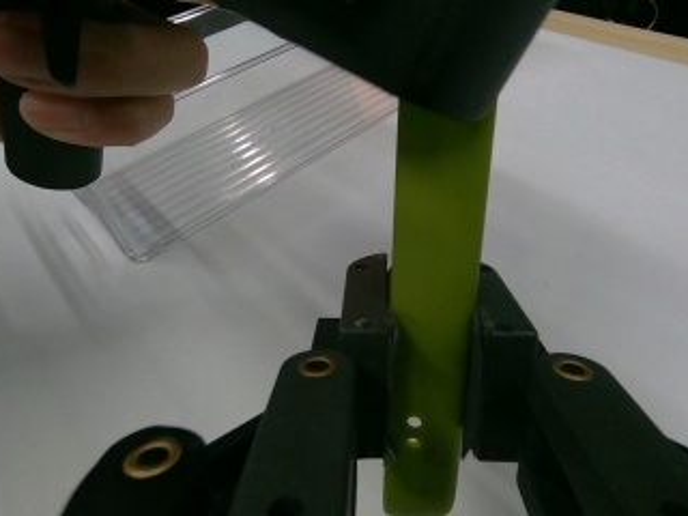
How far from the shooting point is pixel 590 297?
0.652 feet

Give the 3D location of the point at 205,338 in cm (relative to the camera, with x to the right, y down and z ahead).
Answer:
(-6.2, 3.6, 21.4)

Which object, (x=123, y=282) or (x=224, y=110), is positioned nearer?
(x=123, y=282)

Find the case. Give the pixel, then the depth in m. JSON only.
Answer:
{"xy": [237, 153], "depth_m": 0.313}

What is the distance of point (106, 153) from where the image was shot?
335mm

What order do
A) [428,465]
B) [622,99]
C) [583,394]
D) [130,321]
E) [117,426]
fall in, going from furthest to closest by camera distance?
1. [622,99]
2. [130,321]
3. [117,426]
4. [428,465]
5. [583,394]

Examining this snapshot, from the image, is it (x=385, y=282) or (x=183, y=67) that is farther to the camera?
(x=183, y=67)

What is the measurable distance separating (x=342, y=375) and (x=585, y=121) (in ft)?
0.948

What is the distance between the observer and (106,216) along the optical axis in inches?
11.22

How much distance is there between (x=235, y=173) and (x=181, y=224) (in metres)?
0.050

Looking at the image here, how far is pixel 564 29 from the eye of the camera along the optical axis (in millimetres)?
380

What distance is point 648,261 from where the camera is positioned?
207 mm

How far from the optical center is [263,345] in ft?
0.680

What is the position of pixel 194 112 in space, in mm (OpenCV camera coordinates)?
(-112, -110, 360)

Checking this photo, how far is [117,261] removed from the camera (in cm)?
25.8

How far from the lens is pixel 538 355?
7.2 cm

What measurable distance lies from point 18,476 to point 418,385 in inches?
7.09

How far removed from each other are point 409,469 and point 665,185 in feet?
0.770
